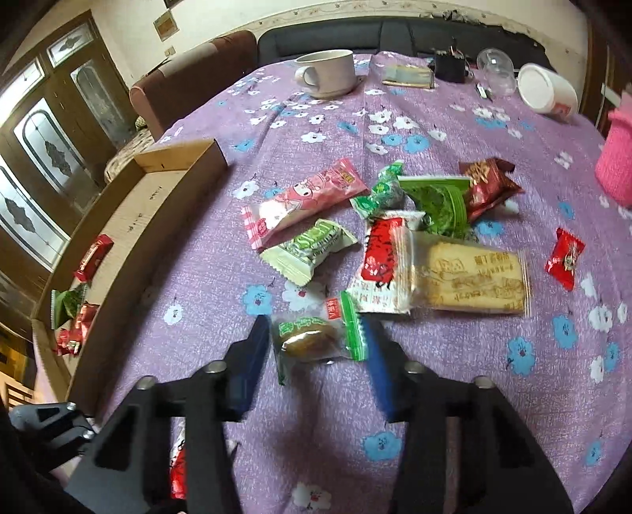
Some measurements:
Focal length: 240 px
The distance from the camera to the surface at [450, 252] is 4.4 in.
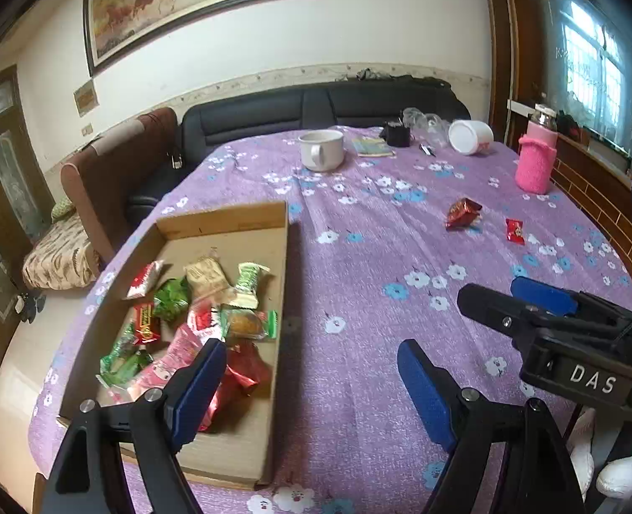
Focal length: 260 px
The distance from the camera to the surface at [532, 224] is 12.0 in.
